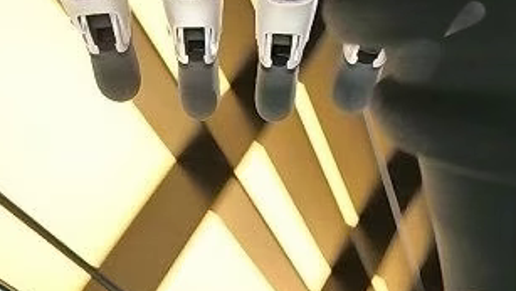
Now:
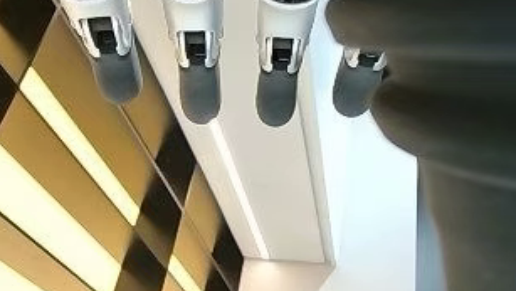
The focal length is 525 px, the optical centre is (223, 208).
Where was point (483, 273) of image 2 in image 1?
on the gripper
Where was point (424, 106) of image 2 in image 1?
on the gripper
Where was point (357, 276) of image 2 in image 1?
out of view
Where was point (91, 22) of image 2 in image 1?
on the gripper
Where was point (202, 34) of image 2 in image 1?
on the gripper
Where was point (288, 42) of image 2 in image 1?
on the gripper
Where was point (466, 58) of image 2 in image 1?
on the gripper
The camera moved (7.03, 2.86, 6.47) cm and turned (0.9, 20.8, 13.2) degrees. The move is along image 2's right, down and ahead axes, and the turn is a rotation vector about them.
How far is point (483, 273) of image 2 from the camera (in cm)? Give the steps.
In image 1: it moves with the camera, so can't triangulate
Depth ~ 7.5 cm
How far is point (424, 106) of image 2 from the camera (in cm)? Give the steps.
In image 1: it moves with the camera, so can't triangulate
Depth ~ 6.8 cm
